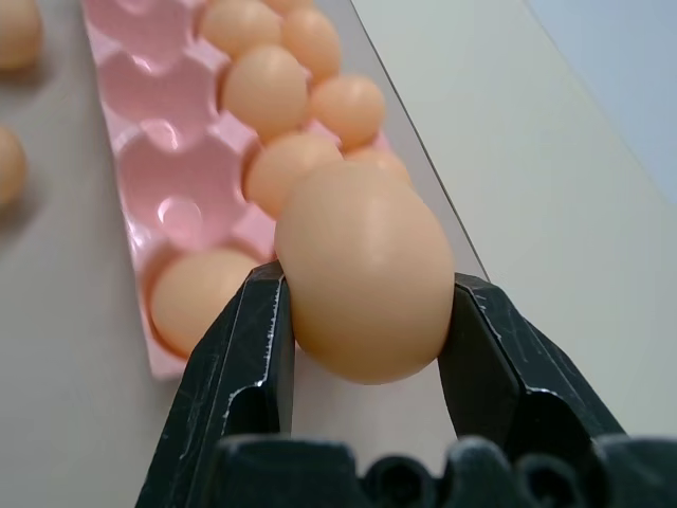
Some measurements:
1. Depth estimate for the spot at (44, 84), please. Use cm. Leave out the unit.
18.6
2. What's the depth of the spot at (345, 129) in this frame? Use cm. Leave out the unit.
21.2
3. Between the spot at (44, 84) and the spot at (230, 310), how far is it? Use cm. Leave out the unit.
18.1
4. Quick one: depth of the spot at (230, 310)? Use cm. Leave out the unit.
7.4
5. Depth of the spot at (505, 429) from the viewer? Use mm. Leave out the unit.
63
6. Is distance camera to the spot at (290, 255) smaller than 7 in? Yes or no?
Yes
